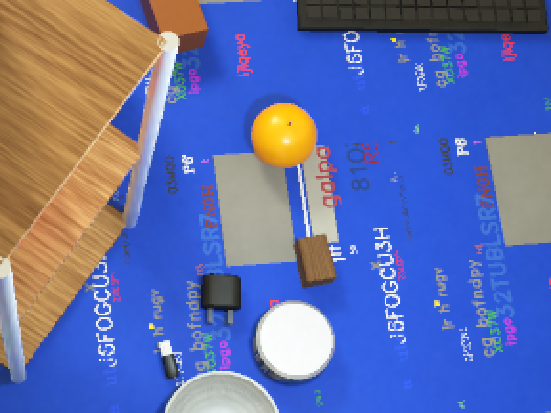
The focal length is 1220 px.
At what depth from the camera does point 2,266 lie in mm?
825

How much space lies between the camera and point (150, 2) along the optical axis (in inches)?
54.08

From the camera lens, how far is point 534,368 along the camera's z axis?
1.379 metres

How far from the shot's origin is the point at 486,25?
58.21 inches

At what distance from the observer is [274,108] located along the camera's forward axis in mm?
1354

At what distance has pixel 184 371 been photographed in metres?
1.309

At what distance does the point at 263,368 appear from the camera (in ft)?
4.314
